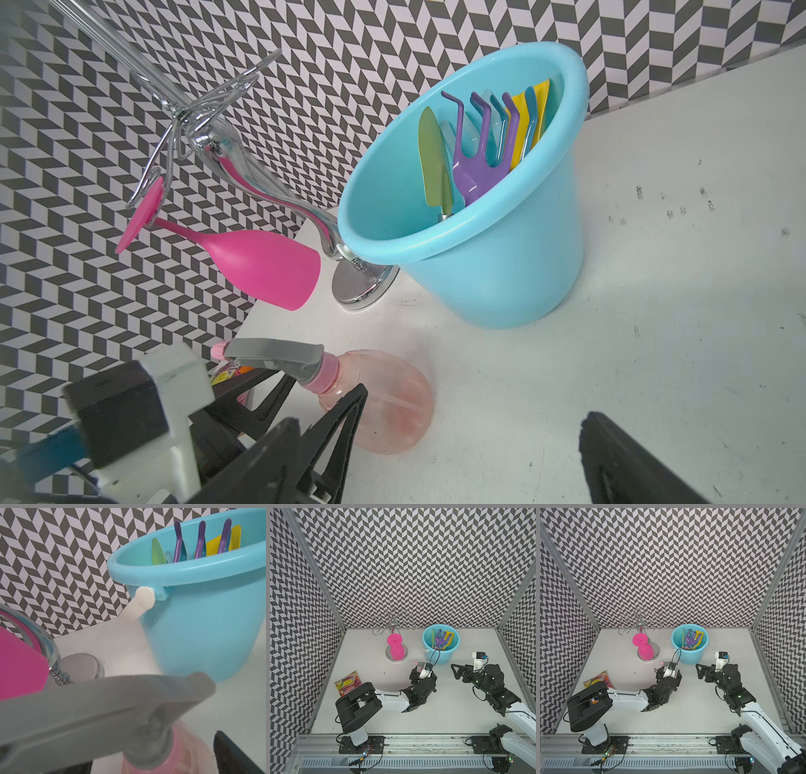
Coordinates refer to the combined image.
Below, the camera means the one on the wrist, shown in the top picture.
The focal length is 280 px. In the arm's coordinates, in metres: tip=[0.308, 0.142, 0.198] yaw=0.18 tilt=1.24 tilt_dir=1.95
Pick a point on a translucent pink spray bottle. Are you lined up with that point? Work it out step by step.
Translucent pink spray bottle: at (384, 406)
Going straight down, the gripper lands at: (554, 485)
Offset right in the picture: about -0.132 m
Offset up in the picture: about 0.059 m
Picture right, in the arm's axes = (cos(yaw), sin(yaw)) = (cos(0.18), sin(0.18)) = (0.984, 0.179)
Picture up, in the arm's axes = (-sin(yaw), cos(yaw)) = (-0.179, 0.984)
Move = offset right * picture right + offset up * picture up = -0.132 * (0.984, 0.179) + 0.059 * (-0.179, 0.984) = (-0.140, 0.034) m
Target = tip + move = (0.308, 0.142) + (-0.140, 0.034) = (0.168, 0.176) m
Distance to move = sqrt((-0.140)^2 + 0.034^2) = 0.144 m
Lined up (within 0.02 m)? 0.144 >= 0.02, so no
